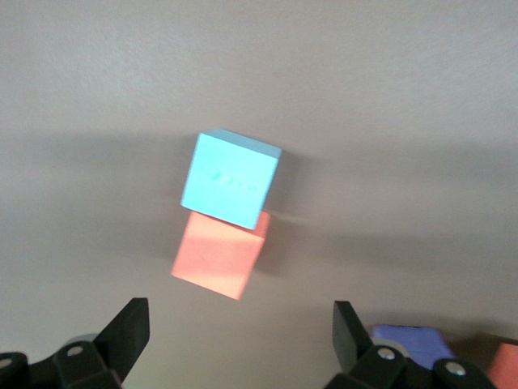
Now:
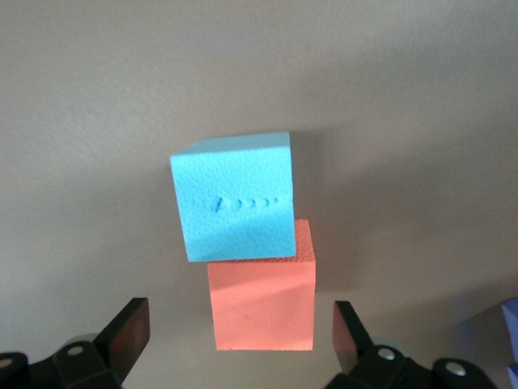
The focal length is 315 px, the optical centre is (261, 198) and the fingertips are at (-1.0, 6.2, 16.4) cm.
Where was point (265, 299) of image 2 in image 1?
[220, 251]
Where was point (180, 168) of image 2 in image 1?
[203, 143]
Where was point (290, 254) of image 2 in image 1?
[250, 228]
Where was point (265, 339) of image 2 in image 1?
[208, 279]
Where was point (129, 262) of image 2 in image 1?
[128, 192]
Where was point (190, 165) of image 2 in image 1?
[211, 144]
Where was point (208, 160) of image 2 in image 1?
[223, 145]
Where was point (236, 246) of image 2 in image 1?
[217, 208]
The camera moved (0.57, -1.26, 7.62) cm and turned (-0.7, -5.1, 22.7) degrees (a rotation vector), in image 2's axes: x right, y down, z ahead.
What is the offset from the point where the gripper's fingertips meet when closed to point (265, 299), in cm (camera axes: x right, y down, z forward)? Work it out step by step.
In image 1: (220, 251)
Lens distortion: small
Without the rotation = (220, 251) rotated by (0.7, 5.1, -22.7) degrees = (270, 253)
Parallax in y = 253 - 299 = -46 px
Pixels from centre = 253 - 198 = 55 px
Depth = (focal length × move down - pixels from centre × move ahead) / parallax = (315 × (-1.26) - 55 × 7.62) / (-46) = (-396.9 - 419.1) / (-46) = -816 / (-46) = 17.7 cm
Right of the camera = (x - centre x) × depth / focal length = (265 - 261) × 17.7 / 315 = 0.2 cm
Down from the camera = (y - centre y) × depth / focal length = (299 - 198) × 17.7 / 315 = 5.7 cm
From the fingertips = (right, down, depth) - fingertips = (0.2, 5.7, 17.7) - (-1.0, 6.2, 16.4) = (1.2, -0.5, 1.3) cm
Between the fingers? maybe
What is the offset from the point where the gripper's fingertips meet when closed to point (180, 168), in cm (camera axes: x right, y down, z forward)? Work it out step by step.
In image 1: (203, 143)
Lens distortion: small
Without the rotation = (203, 143) rotated by (0.7, 5.1, -22.7) degrees = (214, 161)
Parallax in x = 214 - 180 = 34 px
Pixels from centre = 214 - 261 = -47 px
Depth = (focal length × move right - pixels from centre × move ahead) / parallax = (315 × 0.57 - (-47) × 7.62) / 34 = (179.55 - (-358.14)) / 34 = 537.69 / 34 = 15.8 cm
Right of the camera = (x - centre x) × depth / focal length = (180 - 261) × 15.8 / 315 = -4.1 cm
Down from the camera = (y - centre y) × depth / focal length = (168 - 198) × 15.8 / 315 = -1.5 cm
From the fingertips = (right, down, depth) - fingertips = (-4.1, -1.5, 15.8) - (-1.0, 6.2, 16.4) = (-3.1, -7.7, -0.6) cm
Between the fingers? no
